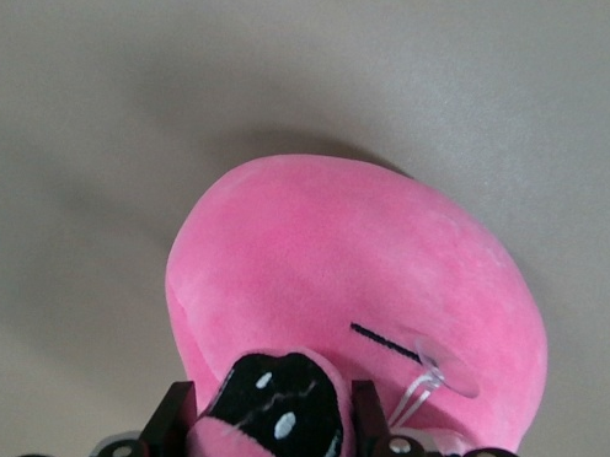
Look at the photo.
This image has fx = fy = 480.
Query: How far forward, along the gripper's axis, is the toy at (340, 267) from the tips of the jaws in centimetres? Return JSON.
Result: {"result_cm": 2.6}
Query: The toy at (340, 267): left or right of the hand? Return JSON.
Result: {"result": "right"}
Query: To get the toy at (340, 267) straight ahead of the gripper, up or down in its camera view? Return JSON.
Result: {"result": "up"}
